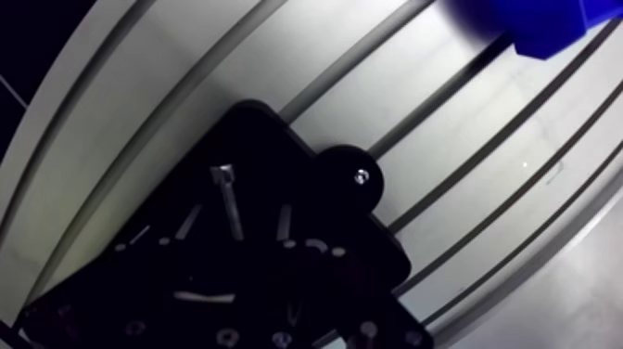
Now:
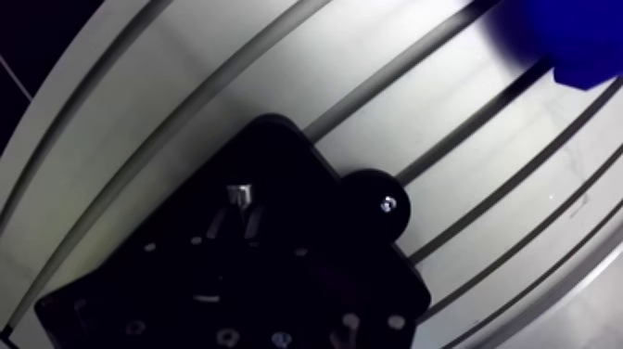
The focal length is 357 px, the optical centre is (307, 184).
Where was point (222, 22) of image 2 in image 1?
[200, 20]
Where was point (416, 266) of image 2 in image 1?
[396, 236]
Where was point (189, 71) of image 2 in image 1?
[173, 66]
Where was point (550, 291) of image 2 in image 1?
[534, 258]
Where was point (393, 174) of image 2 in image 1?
[365, 149]
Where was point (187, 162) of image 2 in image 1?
[176, 149]
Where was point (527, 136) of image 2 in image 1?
[494, 107]
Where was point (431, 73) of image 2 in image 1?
[395, 52]
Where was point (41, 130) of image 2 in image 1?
[40, 130]
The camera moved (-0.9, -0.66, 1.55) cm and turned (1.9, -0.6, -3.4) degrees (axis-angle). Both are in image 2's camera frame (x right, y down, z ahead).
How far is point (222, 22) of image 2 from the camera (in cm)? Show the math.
Match in image 1: (200, 20)
Lens distortion: too large to triangulate
Estimated depth ≈ 15.0 cm
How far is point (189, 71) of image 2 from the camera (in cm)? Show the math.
Match in image 1: (173, 66)
Lens distortion: too large to triangulate
Estimated depth ≈ 15.8 cm
